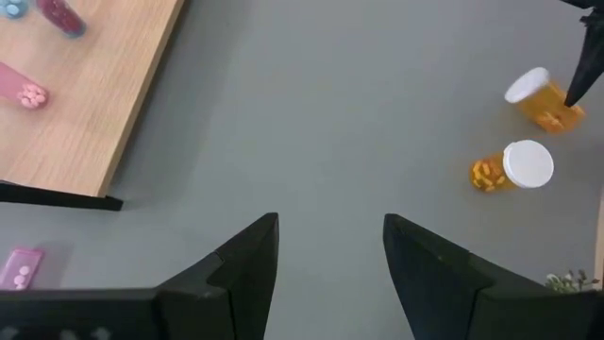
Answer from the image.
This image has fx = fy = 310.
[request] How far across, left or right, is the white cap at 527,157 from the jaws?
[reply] Best guess: 7.9 inches right.
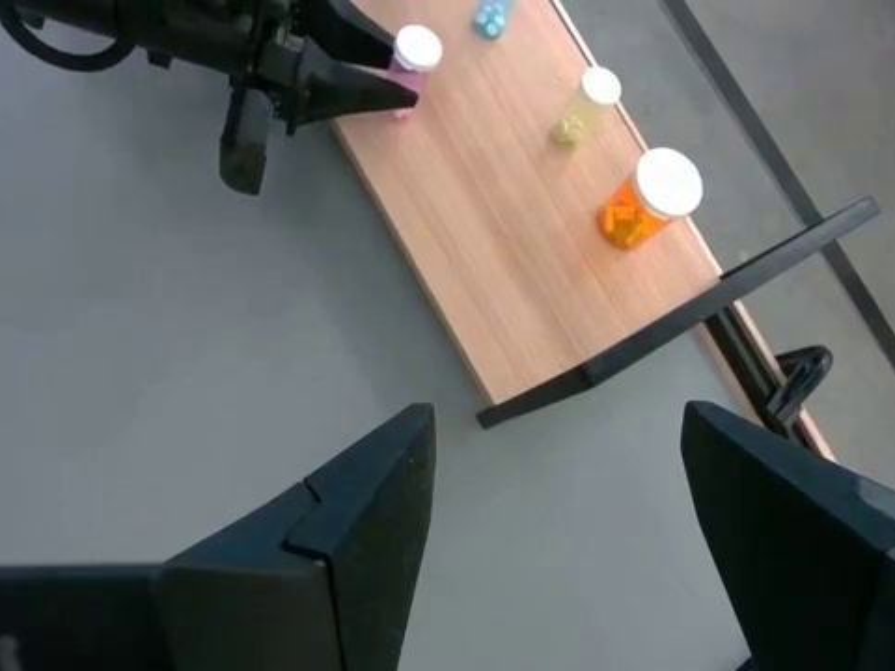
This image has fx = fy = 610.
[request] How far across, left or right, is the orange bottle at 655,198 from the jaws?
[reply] Best guess: 2.9 inches right.
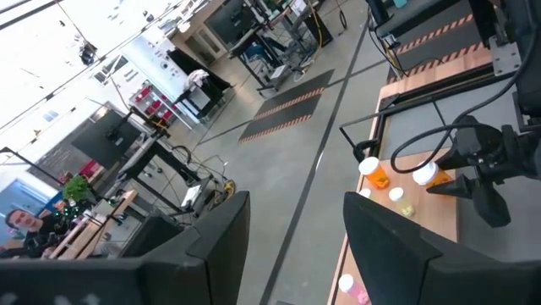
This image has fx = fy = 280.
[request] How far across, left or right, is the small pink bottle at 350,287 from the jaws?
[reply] Best guess: 4.5 inches right.
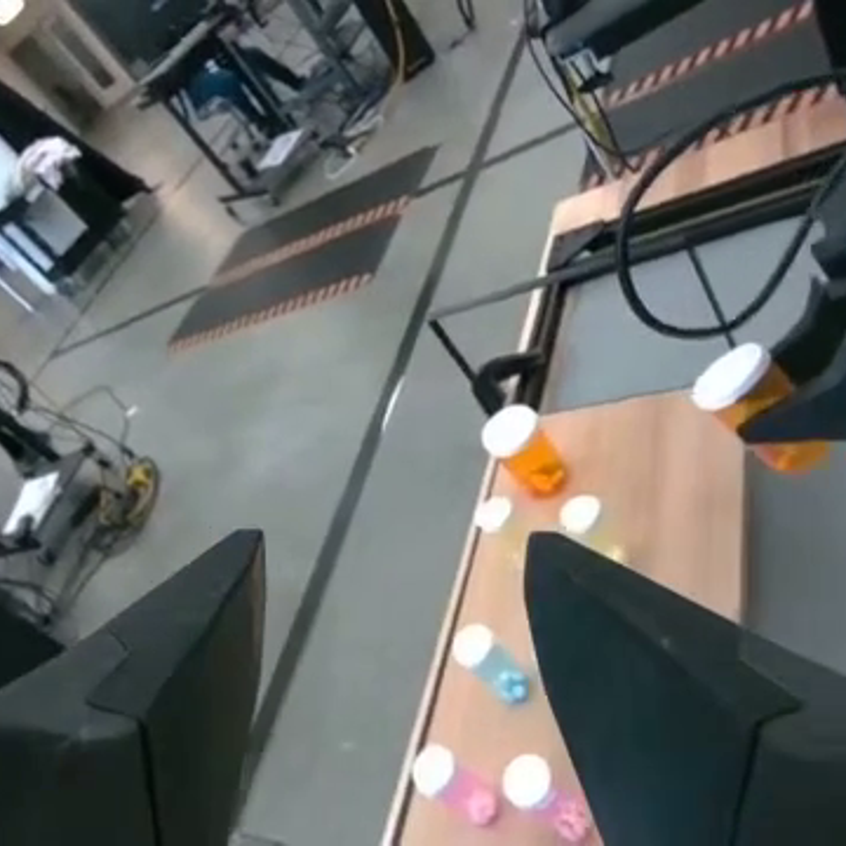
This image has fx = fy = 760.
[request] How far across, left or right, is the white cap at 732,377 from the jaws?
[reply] Best guess: 8.2 inches right.
